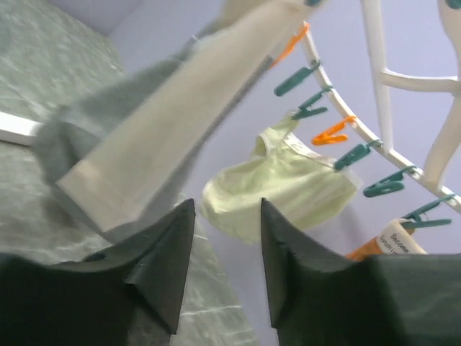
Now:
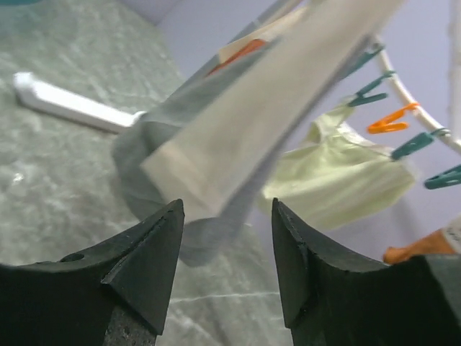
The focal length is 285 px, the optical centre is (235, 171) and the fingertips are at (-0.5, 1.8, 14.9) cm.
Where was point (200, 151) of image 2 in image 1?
[115, 169]
